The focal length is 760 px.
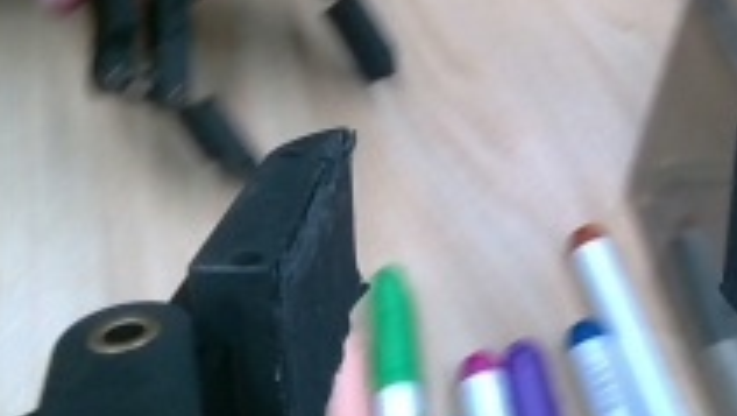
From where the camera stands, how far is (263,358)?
7.2 centimetres

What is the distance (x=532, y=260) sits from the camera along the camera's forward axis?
30.8 centimetres

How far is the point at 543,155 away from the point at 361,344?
125 millimetres

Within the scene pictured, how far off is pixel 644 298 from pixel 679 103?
0.282ft

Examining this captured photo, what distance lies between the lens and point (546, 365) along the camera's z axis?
0.891ft

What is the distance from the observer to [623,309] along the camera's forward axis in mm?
281

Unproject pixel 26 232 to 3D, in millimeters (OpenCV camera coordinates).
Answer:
(-127, 8, 308)

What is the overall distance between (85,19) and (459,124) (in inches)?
7.26

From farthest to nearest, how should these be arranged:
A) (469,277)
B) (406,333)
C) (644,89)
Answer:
(644,89) > (469,277) > (406,333)

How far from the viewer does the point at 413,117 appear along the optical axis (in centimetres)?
34.8

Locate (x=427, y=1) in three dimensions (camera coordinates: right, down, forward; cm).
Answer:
(3.2, -10.9, 39.4)

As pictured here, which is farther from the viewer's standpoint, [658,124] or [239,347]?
[658,124]

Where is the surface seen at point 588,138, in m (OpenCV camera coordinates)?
(0.103, -0.032, 0.345)

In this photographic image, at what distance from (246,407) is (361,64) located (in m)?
0.29

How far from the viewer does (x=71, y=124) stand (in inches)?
13.32

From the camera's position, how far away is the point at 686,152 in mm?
258

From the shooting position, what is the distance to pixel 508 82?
363 mm

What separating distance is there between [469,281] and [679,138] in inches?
3.87

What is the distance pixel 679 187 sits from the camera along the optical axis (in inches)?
10.59

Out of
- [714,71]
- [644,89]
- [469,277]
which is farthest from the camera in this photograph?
[644,89]

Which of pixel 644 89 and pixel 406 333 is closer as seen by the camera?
pixel 406 333

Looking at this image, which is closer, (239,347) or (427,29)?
(239,347)

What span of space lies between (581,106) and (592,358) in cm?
13.6
